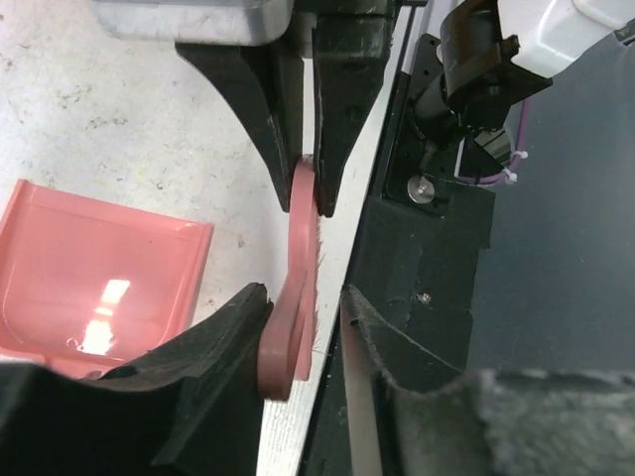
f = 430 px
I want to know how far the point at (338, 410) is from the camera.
36.3cm
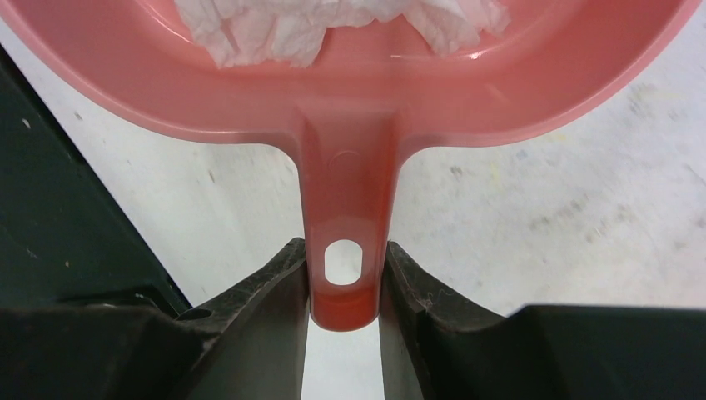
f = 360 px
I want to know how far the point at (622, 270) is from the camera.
22.8cm
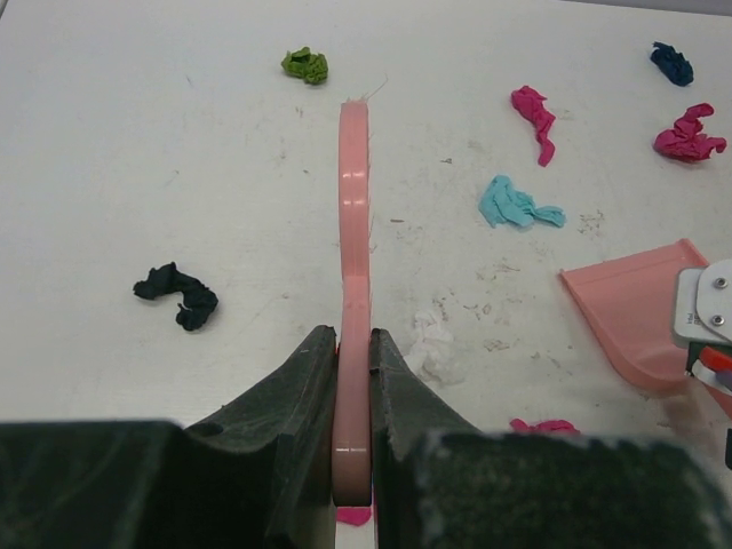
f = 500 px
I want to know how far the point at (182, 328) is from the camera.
38.3cm
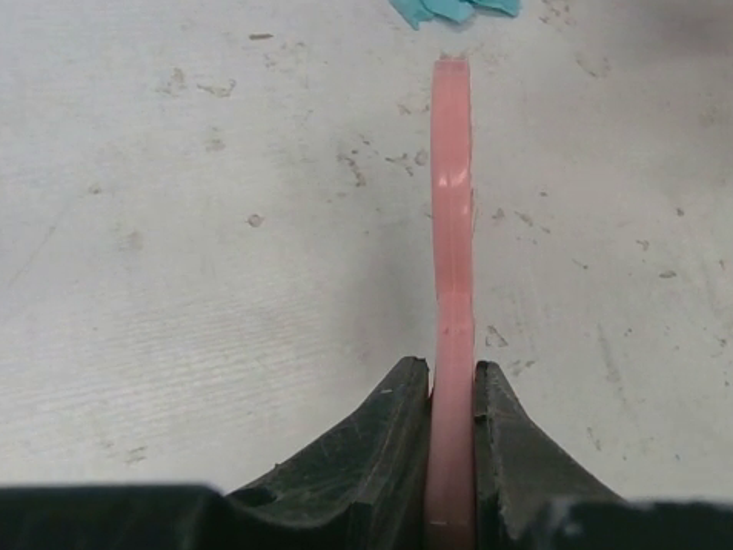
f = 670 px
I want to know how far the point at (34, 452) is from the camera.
32.2cm
